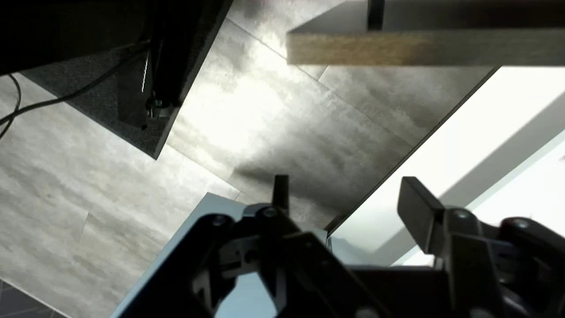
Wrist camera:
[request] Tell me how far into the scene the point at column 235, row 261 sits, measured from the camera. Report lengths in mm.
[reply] 115
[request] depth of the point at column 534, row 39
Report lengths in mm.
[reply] 163
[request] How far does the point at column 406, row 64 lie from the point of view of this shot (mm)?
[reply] 181
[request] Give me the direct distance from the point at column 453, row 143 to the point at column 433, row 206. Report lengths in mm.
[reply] 696
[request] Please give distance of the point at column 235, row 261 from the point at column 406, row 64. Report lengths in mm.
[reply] 140
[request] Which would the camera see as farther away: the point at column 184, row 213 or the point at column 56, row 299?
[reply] point at column 56, row 299
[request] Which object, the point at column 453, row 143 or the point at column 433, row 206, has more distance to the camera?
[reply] point at column 453, row 143
